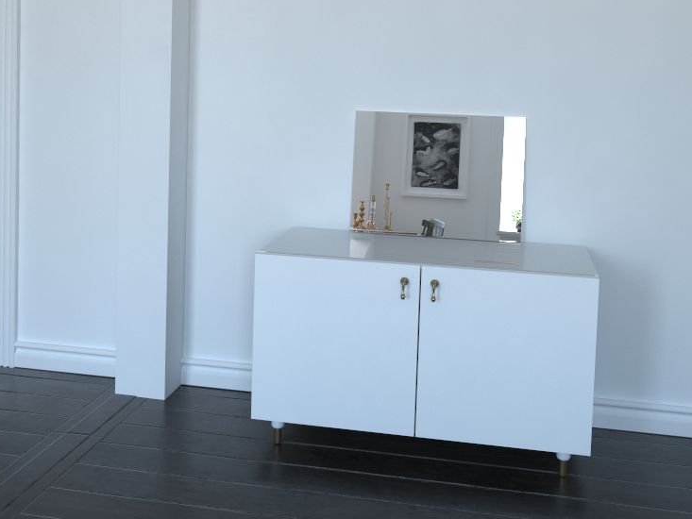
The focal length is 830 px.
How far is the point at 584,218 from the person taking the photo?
3341 mm

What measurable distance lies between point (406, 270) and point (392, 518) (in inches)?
31.0

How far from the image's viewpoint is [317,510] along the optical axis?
9.20 feet

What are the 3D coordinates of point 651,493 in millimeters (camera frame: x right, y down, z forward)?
(1040, 782, 2980)

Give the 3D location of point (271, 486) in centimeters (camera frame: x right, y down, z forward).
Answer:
(-25, 75, 295)

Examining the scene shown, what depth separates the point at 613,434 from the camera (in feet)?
11.3

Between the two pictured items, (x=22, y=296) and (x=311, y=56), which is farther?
(x=22, y=296)

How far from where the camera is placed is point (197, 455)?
10.4 ft

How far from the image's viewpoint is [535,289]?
2874mm

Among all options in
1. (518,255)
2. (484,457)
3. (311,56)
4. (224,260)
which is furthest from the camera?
(518,255)

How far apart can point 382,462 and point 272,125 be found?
1.41 meters

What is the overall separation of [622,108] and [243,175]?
159cm

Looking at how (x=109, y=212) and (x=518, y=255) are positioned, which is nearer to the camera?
(x=109, y=212)

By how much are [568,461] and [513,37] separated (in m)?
1.62

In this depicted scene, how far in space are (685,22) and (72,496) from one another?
2770mm

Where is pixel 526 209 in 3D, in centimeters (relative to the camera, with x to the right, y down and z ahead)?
(73, -20, 338)

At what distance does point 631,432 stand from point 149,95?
93.3 inches

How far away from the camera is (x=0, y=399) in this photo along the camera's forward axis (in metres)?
3.59

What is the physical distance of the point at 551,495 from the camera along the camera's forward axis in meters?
2.94

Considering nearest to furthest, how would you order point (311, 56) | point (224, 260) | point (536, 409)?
point (536, 409)
point (311, 56)
point (224, 260)

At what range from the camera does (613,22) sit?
3.16m

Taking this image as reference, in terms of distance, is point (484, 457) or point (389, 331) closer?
point (389, 331)

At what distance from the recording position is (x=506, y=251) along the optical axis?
853 centimetres
